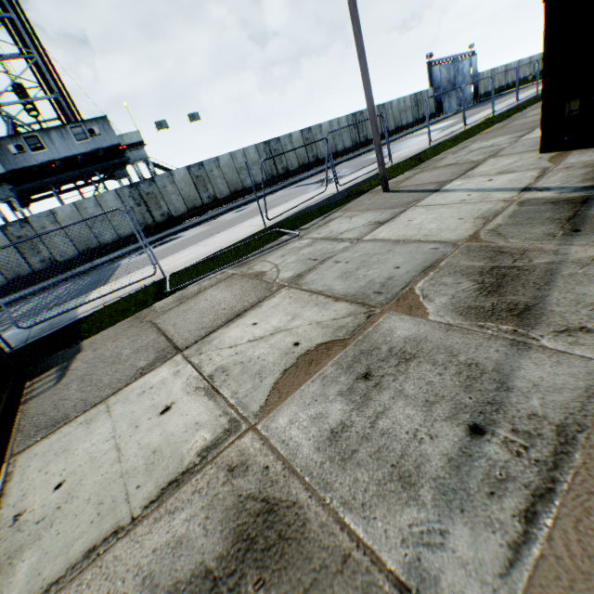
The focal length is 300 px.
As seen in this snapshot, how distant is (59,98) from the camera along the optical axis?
21.9 m

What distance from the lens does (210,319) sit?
16.2 feet

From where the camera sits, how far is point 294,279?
5.29 m

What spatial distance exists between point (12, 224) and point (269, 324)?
19903mm

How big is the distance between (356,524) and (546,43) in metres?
9.79

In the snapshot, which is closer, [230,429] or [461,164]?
[230,429]

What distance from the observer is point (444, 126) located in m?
25.7

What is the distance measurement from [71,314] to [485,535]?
9891mm

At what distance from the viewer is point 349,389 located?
2.64m

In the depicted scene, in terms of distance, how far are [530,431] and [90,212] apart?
2243cm

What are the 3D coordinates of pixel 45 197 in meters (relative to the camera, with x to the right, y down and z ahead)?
(-23.21, -9.22, 27.45)

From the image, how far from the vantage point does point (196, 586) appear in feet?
5.58

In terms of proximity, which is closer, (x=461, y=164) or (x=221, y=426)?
(x=221, y=426)

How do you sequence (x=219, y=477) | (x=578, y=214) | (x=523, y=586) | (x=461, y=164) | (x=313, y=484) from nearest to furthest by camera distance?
(x=523, y=586)
(x=313, y=484)
(x=219, y=477)
(x=578, y=214)
(x=461, y=164)

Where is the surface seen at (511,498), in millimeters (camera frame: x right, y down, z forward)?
(1154, 1085, 1596)

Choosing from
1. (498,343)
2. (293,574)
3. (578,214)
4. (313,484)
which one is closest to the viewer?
(293,574)

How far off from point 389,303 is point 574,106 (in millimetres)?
7350

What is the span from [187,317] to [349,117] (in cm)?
3073

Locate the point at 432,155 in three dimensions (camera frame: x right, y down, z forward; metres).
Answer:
(5.75, -6.03, 12.66)

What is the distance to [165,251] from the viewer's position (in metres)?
13.9

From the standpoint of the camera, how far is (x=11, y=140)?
18.2m

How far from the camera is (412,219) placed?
614 centimetres

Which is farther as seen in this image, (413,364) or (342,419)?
(413,364)
